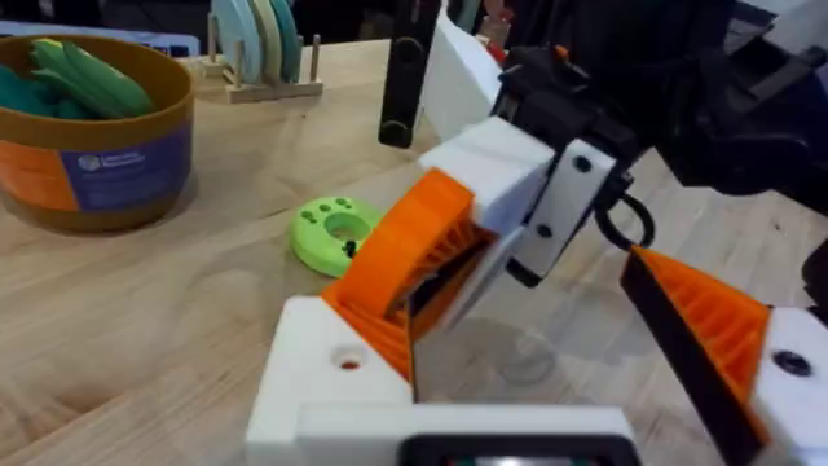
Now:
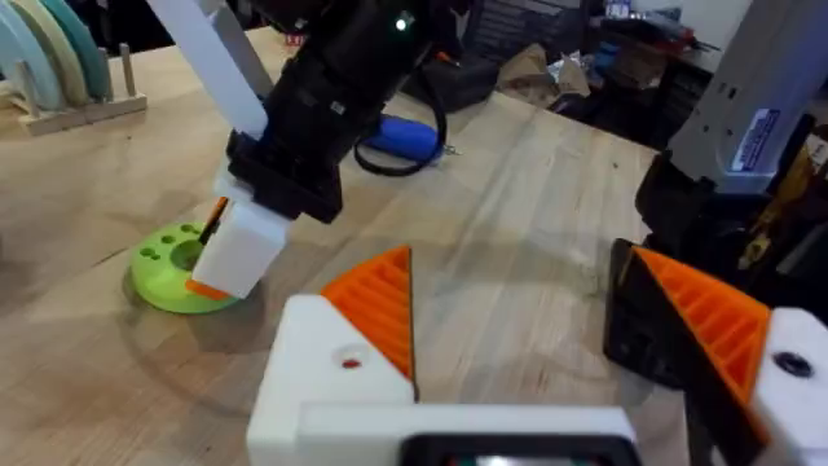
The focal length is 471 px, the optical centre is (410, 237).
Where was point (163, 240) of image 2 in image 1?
[320, 207]
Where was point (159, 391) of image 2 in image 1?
hidden
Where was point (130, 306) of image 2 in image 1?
[283, 258]
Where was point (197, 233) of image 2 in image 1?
[348, 209]
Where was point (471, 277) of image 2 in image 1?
[594, 307]
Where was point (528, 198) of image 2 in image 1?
[669, 242]
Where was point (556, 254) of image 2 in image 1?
hidden
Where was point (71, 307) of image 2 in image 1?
[241, 248]
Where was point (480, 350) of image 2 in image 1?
[592, 380]
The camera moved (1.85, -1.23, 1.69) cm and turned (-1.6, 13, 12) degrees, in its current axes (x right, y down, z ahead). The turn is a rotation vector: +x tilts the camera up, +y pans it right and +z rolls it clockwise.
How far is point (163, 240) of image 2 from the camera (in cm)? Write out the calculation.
Match in image 1: (320, 207)
Lens distortion: small
With the camera's turn undone = (320, 207) rotated by (1.6, -13, -12) degrees = (196, 224)
Disparity in x = 196 − 163 = 33 px
Pixels from centre = 196 − 410 = -214 px
Depth = (focal length × move right − pixels from centre × move ahead) / disparity = (471 × 1.85 − (-214) × 1.69) / 33 = (871.35 − (-361.66)) / 33 = 1233.01 / 33 = 37.4 cm
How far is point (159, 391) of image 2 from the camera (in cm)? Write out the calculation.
Match in image 1: hidden, so can't triangulate
Estimated depth ≈ 28.8 cm
